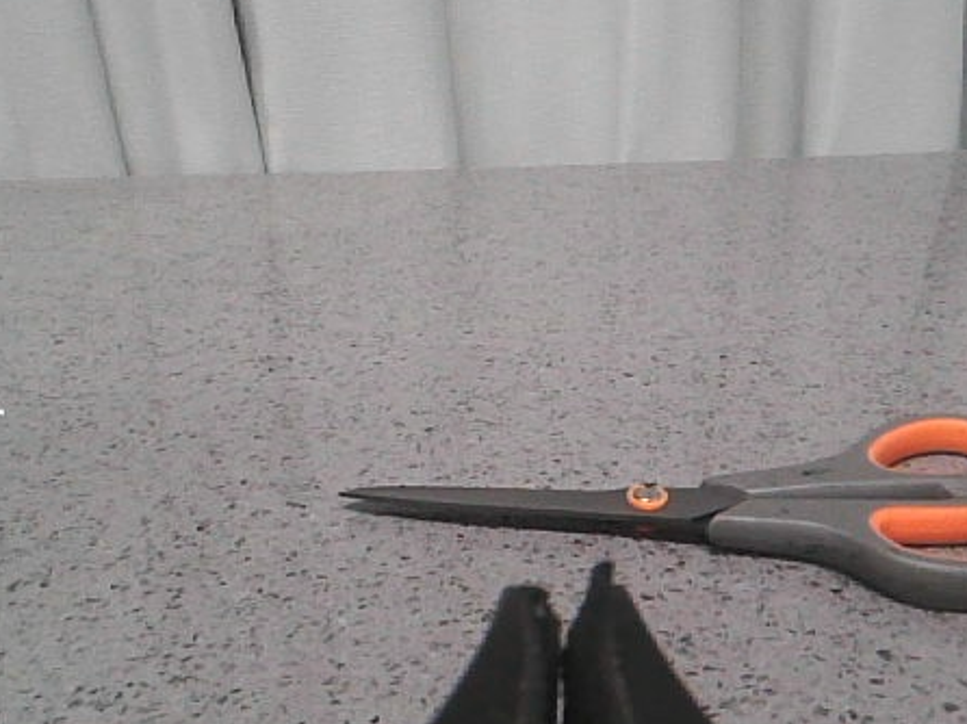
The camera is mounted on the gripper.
Looking at the gripper, is the scissors at <805, 514> off to its left or its right? Right.
Question for the scene: gripper goes 7 cm ahead in its facing direction — is the scissors at <805, 514> still beyond it? Yes.
